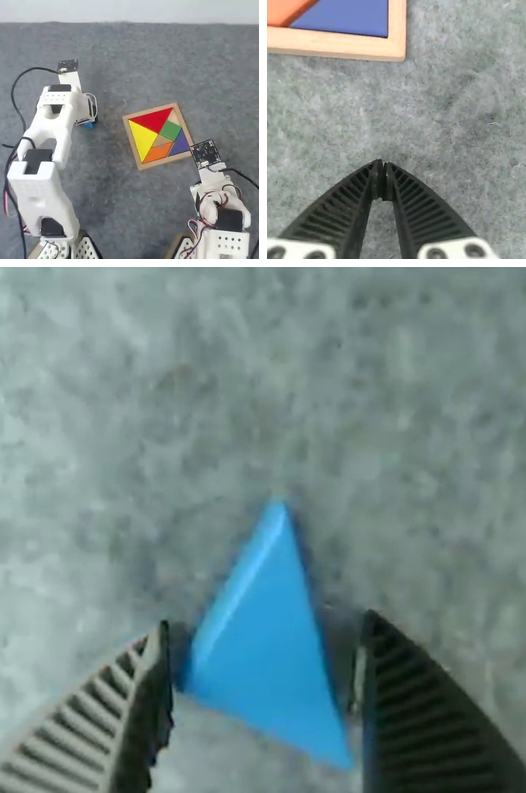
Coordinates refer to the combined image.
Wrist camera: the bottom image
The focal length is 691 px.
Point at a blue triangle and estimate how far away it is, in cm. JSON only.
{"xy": [267, 643], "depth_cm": 11.2}
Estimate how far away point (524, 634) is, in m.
0.123
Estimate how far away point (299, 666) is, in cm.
11.4
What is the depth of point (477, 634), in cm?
12.3
